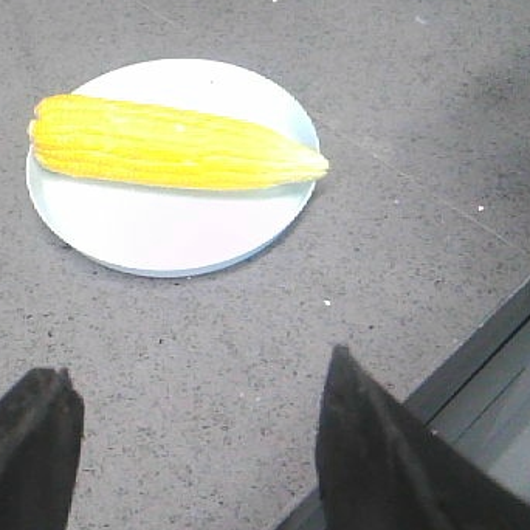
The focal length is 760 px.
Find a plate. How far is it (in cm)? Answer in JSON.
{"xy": [165, 233], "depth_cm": 45.6}
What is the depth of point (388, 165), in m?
0.487
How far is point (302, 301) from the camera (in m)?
0.425
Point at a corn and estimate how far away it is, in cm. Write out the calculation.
Location: (86, 137)
Edges: (30, 130), (327, 167)
Span in pixels = √((327 - 30)² + (167 - 130)²) = 299 px
Actual span ≈ 17.9 cm
Distance = focal length · actual span / span in pixels = 760 · 17.9 / 299 = 45.5 cm
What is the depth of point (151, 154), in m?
0.444
